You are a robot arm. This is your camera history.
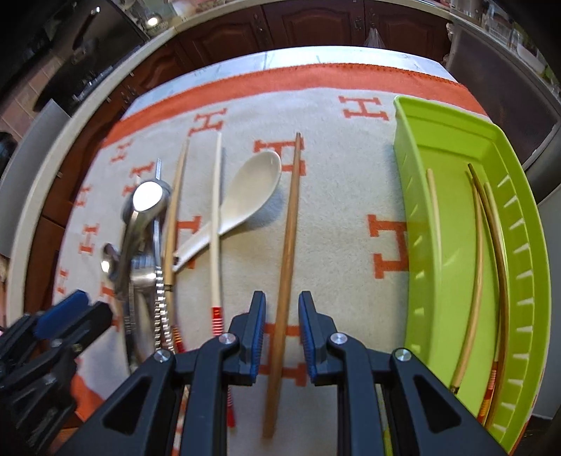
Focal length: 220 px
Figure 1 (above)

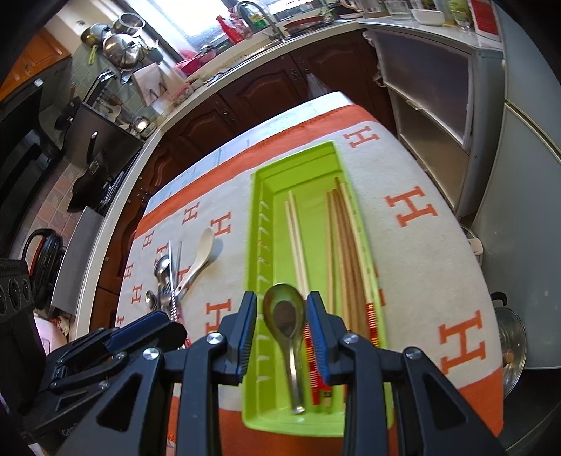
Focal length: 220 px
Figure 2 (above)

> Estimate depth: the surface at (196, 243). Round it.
Its depth is about 14 in.
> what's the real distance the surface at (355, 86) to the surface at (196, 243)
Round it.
~39 in
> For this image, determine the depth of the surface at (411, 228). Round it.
The depth is 8 in.
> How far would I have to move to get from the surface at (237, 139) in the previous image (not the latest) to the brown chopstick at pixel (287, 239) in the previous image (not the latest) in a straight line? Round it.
About 5 in.
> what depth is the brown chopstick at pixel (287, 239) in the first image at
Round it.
Estimated at 6 in.
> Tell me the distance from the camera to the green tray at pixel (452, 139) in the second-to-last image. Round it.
About 5 in from the camera.
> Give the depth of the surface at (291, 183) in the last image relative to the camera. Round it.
It's roughly 12 in from the lens.
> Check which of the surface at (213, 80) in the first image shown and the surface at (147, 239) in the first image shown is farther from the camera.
The surface at (213, 80) in the first image shown is more distant.
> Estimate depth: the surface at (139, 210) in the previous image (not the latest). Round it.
Close to 6 in.
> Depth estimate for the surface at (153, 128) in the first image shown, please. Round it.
Close to 10 in.
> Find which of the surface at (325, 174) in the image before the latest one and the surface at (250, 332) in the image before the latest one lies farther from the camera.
The surface at (325, 174) in the image before the latest one.
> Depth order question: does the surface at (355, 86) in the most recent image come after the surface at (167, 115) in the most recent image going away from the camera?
No
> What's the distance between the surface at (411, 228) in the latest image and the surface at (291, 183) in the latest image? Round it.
Looks like 7 in.
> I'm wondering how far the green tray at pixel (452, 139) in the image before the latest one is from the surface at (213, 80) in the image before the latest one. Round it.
Roughly 13 in.
